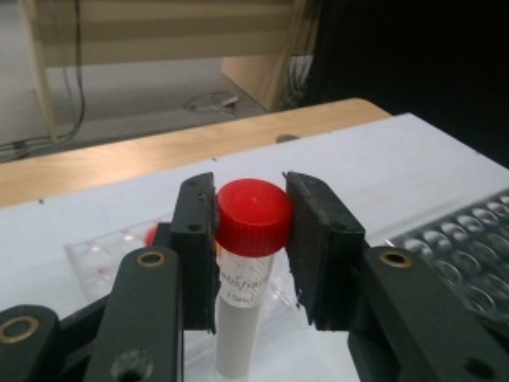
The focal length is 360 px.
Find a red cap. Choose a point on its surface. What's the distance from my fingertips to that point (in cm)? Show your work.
Where the fingertips would meet: pixel (243, 222), depth ≈ 11.4 cm
Red cap: pixel (253, 202), depth ≈ 10.5 cm
Ahead = object depth - fingertip depth = 10.5 - 11.4 = -0.9 cm
Right of the fingertips ≈ 0.2 cm
Down from the fingertips ≈ -0.6 cm
Distance = sqrt(ahead^2 + right^2 + down^2) = sqrt((-0.9)^2 + 0.2^2 + (-0.6)^2) = 1.1 cm
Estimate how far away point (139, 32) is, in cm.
145.6
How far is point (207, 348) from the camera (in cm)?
26.2
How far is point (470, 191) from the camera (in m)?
0.464
